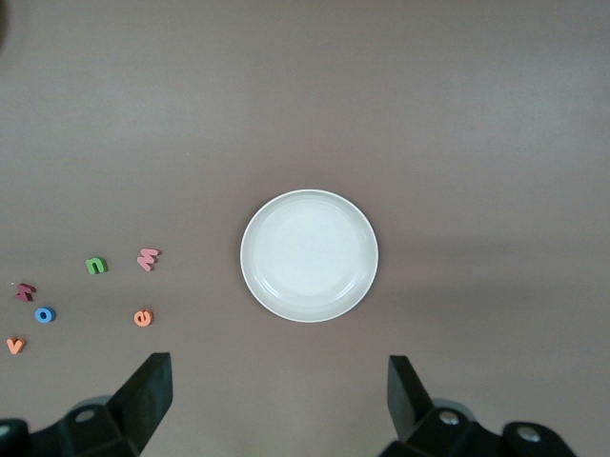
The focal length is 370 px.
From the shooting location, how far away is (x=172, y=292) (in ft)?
1.863

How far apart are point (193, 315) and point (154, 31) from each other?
0.414m

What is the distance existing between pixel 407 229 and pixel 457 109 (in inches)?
7.27

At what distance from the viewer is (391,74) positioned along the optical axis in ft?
1.674

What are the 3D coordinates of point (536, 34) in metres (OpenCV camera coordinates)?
(0.314, -0.268, 0.501)

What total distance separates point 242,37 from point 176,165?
0.655ft

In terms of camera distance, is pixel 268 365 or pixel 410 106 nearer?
pixel 410 106

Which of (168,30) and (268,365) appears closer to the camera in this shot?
(168,30)

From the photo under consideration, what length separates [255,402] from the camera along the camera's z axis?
1.975 feet

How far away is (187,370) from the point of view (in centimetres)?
59.3

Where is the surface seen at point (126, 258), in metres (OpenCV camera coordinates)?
(-0.275, 0.043, 0.558)

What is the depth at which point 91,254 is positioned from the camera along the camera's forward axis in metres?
0.557

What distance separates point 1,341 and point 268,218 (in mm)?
476

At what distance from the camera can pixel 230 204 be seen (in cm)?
54.3

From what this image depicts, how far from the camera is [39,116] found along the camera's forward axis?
0.521 meters

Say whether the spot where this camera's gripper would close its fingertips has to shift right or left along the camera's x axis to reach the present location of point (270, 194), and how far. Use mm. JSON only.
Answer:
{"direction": "left", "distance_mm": 43}

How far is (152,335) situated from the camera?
58.2 centimetres

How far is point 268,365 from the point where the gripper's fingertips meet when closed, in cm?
45.7

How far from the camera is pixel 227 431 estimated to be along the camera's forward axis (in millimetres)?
612

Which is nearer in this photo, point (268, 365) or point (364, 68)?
point (364, 68)

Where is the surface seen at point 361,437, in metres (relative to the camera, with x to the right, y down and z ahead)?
(0.091, 0.348, 0.613)

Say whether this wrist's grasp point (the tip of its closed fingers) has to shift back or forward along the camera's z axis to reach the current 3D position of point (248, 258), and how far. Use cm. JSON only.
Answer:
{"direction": "forward", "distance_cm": 37.6}

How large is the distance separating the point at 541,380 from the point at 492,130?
409mm

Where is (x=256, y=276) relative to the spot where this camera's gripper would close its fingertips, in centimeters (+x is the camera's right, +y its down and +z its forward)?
(-6.4, 1.0, 38.6)

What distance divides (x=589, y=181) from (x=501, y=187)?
0.425 feet
